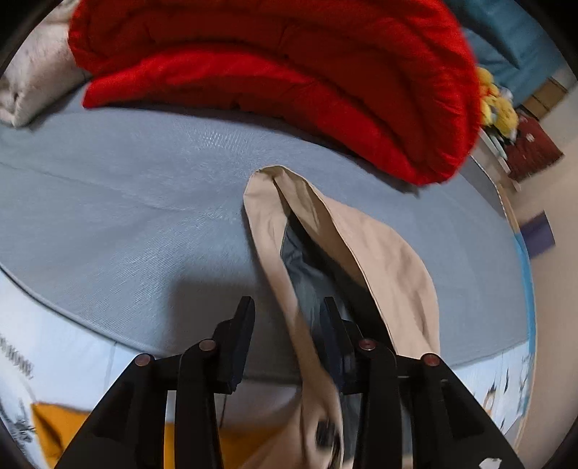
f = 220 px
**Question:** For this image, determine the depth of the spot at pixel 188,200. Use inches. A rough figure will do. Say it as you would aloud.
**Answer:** seven inches

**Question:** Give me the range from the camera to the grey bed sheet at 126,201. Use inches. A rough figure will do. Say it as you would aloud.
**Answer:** six inches

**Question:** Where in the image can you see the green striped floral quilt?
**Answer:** green striped floral quilt not found

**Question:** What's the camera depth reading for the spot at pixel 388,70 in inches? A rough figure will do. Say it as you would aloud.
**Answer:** six inches

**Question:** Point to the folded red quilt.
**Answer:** 289,72

